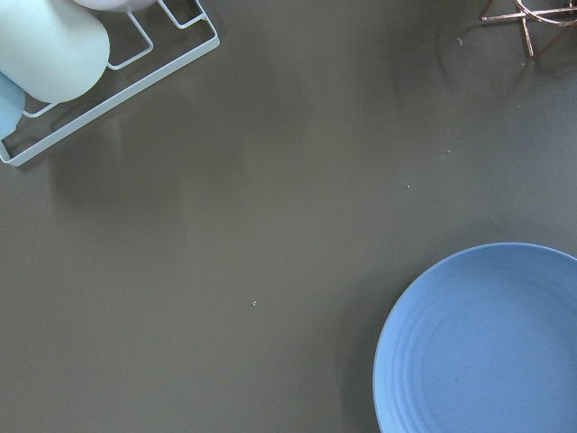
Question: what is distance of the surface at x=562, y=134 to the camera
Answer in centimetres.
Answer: Maybe 37.7 centimetres.

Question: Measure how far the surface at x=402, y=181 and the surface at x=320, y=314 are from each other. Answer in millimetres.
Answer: About 139 millimetres, straight-line.

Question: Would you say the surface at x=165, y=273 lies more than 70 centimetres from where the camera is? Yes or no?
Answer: no

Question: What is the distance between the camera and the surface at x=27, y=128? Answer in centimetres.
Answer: It's about 39.0 centimetres away.

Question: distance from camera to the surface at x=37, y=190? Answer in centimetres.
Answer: About 38.6 centimetres from the camera.

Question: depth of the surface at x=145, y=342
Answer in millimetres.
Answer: Maybe 367 millimetres.

